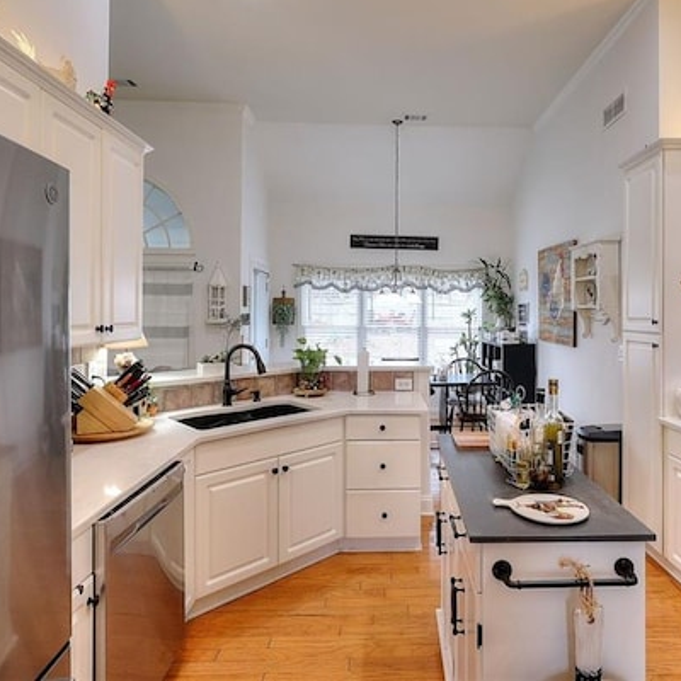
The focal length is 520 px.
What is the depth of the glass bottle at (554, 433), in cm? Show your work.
Endpoints: (549, 379), (557, 489)
Real size: about 38.5 cm
Size in the image = sqrt((557 - 549)^2 + (489 - 379)^2) = 110 px
Depth = focal length * real size / size in the image = 520 * 38.5 / 110 = 182.0 cm
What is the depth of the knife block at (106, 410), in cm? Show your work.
Endpoints: (75, 421), (137, 421)
Real size: about 28.0 cm
Size in the image = 137 - 75 = 62 px
Depth = focal length * real size / size in the image = 520 * 28.0 / 62 = 234.8 cm
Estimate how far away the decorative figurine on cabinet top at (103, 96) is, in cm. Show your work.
Endpoints: (108, 79), (108, 115)
Real size: about 16.4 cm
Size in the image = 115 - 79 = 36 px
Depth = focal length * real size / size in the image = 520 * 16.4 / 36 = 236.9 cm
